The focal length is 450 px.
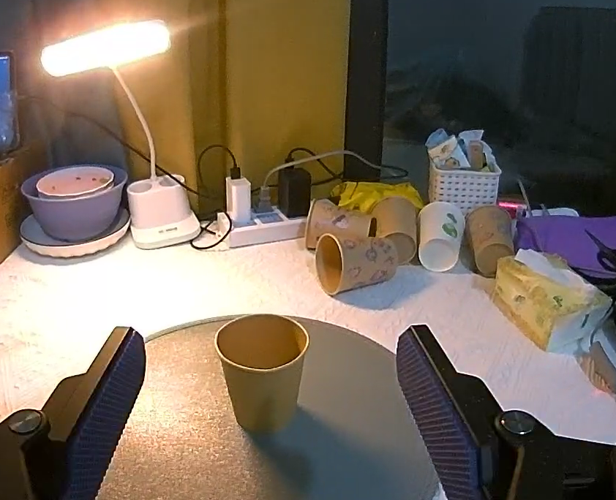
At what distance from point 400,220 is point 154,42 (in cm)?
39.0

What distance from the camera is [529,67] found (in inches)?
29.21

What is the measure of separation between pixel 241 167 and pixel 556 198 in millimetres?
695

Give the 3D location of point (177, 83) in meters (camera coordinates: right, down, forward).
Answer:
(-0.184, -0.235, 0.588)

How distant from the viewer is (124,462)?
30.3cm

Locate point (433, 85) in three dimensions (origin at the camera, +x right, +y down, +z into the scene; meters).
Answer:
(0.220, -0.277, 0.718)

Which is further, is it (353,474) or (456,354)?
(456,354)

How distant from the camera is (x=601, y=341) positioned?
1.392 feet

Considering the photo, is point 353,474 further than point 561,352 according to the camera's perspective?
No

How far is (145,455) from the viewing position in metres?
0.312

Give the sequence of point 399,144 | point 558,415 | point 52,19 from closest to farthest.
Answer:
point 558,415
point 52,19
point 399,144

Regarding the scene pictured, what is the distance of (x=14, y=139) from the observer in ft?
1.935

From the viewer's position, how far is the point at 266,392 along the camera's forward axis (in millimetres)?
316

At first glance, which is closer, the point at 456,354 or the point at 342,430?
the point at 342,430

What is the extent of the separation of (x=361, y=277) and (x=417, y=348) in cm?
41.8

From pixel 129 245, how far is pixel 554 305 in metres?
0.565

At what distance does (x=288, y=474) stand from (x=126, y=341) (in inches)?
10.00

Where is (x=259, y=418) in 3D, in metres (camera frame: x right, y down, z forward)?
(-0.036, 0.133, 0.335)

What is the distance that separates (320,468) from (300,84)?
0.512 meters

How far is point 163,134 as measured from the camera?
630 mm

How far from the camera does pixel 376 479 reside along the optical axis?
306 millimetres

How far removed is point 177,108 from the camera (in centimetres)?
61.0

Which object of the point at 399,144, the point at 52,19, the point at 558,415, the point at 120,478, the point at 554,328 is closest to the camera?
the point at 120,478
